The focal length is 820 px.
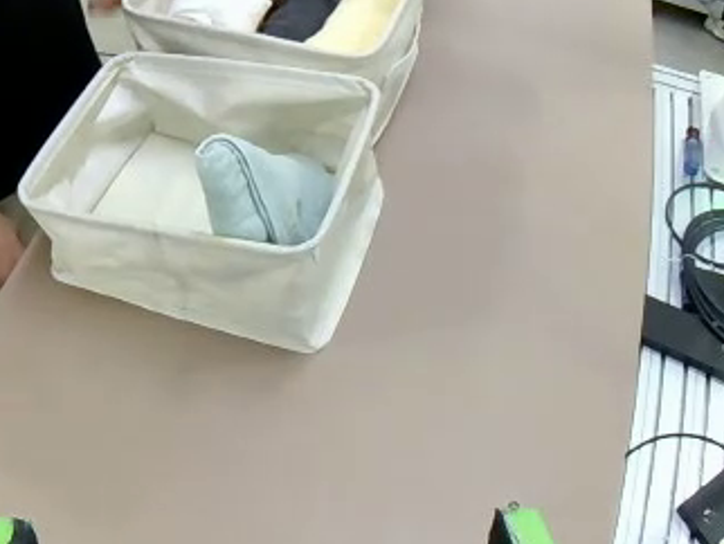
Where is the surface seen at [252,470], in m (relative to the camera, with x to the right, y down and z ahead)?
(-0.087, 0.161, 0.642)

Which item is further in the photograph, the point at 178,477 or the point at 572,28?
the point at 572,28

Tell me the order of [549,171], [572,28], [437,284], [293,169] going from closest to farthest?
[293,169]
[437,284]
[549,171]
[572,28]

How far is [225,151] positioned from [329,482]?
0.274 meters

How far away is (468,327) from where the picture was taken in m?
0.735

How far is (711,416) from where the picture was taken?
2.811 feet

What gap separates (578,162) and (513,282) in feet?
0.615

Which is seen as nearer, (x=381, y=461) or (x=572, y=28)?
(x=381, y=461)

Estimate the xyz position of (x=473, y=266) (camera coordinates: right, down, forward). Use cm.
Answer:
(10.7, -0.6, 77.5)

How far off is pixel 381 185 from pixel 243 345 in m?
0.229

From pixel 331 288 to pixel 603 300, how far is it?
26.4cm

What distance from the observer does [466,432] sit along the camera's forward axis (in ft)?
2.213

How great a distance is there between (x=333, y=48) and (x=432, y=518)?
469 mm

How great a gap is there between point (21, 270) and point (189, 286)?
7.83 inches

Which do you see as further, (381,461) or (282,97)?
(282,97)

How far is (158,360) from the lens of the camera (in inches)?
27.41

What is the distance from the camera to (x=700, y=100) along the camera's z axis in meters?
1.147

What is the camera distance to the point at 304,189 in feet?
2.333

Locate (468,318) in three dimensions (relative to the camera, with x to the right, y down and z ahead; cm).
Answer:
(9.8, 4.1, 74.1)

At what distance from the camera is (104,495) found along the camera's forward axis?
62.0cm

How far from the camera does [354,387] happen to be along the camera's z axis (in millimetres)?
692

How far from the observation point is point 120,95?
0.787 m

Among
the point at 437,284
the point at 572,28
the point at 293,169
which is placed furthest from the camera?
the point at 572,28
